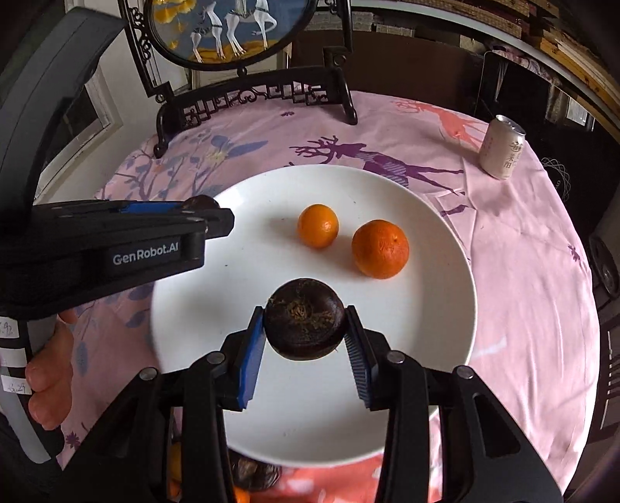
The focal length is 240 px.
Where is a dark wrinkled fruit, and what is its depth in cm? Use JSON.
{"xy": [304, 324], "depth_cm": 10.4}
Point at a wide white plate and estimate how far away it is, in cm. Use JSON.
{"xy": [306, 416], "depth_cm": 13.3}
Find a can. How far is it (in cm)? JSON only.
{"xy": [498, 152], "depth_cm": 23.3}
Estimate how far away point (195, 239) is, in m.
0.08
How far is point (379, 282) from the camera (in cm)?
18.6
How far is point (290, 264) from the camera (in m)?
0.20
